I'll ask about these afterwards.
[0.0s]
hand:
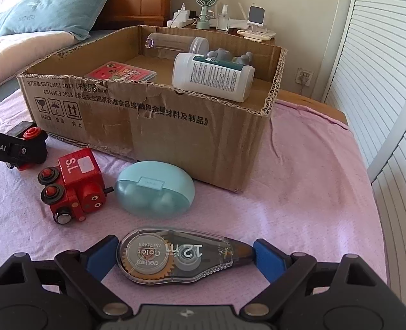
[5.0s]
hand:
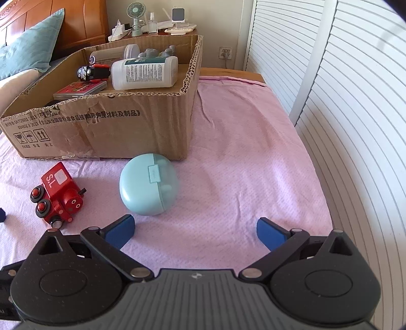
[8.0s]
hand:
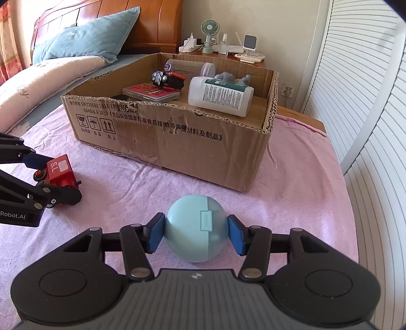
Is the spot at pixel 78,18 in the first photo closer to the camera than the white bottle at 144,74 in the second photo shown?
No.

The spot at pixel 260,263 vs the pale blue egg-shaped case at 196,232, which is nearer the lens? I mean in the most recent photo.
The spot at pixel 260,263.

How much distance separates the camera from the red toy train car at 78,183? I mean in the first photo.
153mm.

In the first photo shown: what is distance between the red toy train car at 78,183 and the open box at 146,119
68mm.

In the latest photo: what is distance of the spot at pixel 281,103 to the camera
1150mm.

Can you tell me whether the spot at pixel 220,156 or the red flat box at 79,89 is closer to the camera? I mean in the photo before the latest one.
The spot at pixel 220,156.

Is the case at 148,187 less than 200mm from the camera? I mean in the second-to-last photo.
Yes.

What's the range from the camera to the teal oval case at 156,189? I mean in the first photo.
160mm.

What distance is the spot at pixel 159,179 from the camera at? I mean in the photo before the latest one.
150mm.

